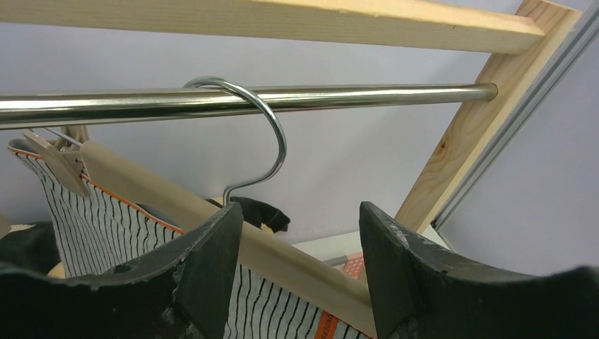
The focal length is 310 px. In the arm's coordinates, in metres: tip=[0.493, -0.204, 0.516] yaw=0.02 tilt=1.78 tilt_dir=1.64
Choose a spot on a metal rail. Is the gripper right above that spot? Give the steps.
Metal rail: at (30, 111)
Where the gripper would land: (300, 208)
Gap right in the picture ≈ -0.084 m
Gap up in the picture ≈ -0.034 m (as if seen from straight overhead; perspective puts the point's pixel above the landing spot)
Picture right, in the arm's axes = (cos(yaw), sin(yaw)) = (cos(0.02), sin(0.02)) = (1.000, 0.020)
Picture up, in the arm's axes = (-sin(yaw), cos(yaw)) = (-0.020, 1.000)
Move = gap right * picture right + gap up * picture up = -0.084 * (1.000, 0.020) + (-0.034) * (-0.020, 1.000) = (-0.083, -0.036) m
Target = tip + move = (0.493, -0.204) + (-0.083, -0.036) = (0.410, -0.240) m
Distance to move = sqrt((-0.083)^2 + (-0.036)^2) = 0.090 m
Lined up (within 0.02 m)? 0.090 >= 0.02, so no
